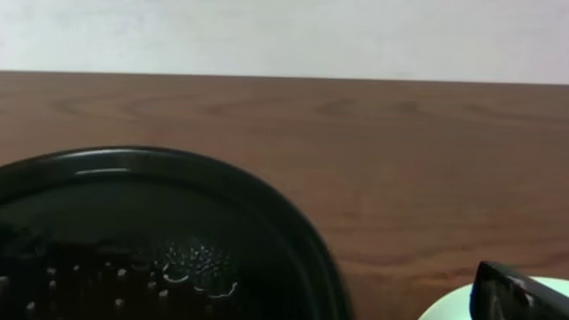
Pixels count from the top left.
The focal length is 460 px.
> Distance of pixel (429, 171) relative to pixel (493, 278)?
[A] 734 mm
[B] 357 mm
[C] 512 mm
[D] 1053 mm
B
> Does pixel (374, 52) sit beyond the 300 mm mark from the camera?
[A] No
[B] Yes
B
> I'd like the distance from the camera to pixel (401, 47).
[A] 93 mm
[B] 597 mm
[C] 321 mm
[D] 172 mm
B
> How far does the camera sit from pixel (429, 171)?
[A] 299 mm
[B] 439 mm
B
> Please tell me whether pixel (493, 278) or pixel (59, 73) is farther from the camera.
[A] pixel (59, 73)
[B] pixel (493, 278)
A
